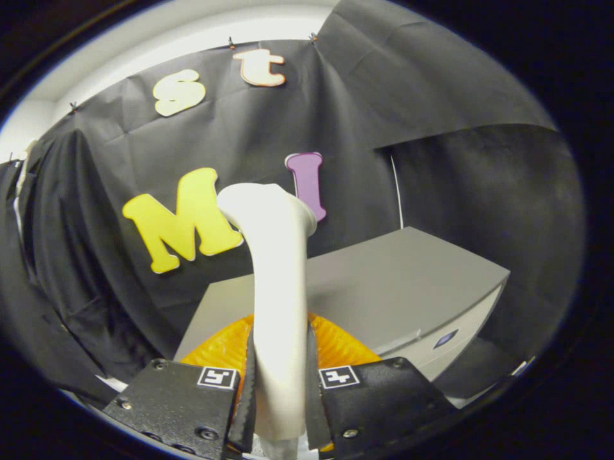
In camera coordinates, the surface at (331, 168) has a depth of seventy centimetres.
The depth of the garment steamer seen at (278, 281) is twelve centimetres.
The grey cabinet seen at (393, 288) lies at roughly twenty-nine centimetres from the camera.
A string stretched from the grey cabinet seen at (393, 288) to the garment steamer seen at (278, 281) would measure twenty-four centimetres.
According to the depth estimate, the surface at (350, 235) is seventy-eight centimetres from the camera.
